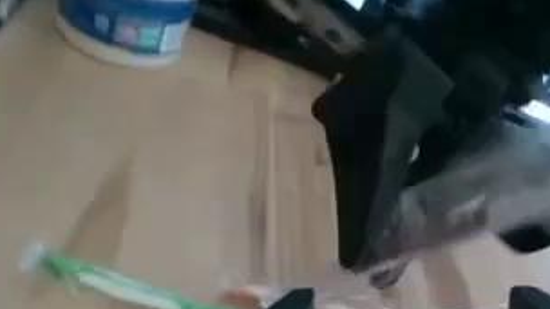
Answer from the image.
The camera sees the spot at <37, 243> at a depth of 35.5cm.
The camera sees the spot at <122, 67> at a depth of 53.3cm.
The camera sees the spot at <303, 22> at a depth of 66.1cm.
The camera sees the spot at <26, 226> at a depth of 36.2cm.
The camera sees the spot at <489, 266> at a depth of 49.8cm.
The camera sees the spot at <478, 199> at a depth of 20.3cm.
